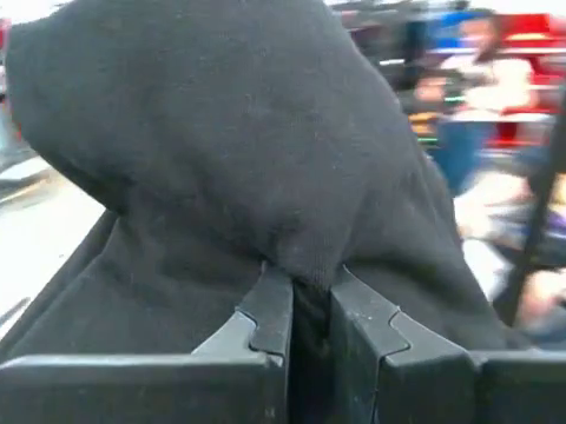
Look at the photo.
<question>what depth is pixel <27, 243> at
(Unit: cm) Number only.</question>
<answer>242</answer>
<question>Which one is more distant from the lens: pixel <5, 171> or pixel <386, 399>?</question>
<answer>pixel <5, 171></answer>
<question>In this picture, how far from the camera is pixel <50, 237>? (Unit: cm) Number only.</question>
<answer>252</answer>
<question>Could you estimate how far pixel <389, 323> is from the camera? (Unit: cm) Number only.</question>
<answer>7</answer>
